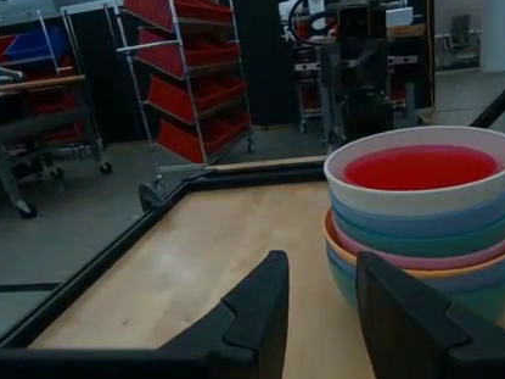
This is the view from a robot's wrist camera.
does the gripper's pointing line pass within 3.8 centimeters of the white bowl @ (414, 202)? no
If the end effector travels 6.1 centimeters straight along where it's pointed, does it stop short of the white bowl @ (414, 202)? yes
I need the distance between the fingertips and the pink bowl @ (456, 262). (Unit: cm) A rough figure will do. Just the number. 20
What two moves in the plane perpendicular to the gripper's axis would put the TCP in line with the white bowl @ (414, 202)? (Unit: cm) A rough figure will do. right 7 / down 3
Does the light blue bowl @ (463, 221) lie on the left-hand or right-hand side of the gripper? right
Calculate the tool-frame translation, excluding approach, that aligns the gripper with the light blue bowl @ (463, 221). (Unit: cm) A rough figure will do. right 10 / down 5
